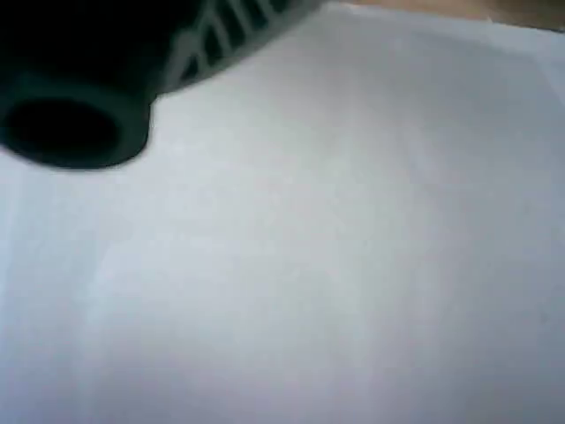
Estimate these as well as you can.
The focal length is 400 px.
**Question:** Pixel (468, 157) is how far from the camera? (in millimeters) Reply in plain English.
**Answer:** Looking through the camera, pixel (468, 157) is about 184 millimeters away.

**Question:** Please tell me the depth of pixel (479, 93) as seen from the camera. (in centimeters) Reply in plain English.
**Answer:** Pixel (479, 93) sits 17.2 centimeters from the camera.

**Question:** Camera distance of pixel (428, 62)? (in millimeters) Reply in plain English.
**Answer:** Pixel (428, 62) has a depth from the camera of 167 millimeters.

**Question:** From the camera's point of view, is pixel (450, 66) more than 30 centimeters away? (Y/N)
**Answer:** N

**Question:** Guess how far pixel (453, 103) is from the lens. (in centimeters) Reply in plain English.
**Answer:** Pixel (453, 103) has a depth from the camera of 17.4 centimeters.

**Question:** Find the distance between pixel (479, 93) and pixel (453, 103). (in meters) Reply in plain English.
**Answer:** A straight line from pixel (479, 93) to pixel (453, 103) would be 0.011 meters long.

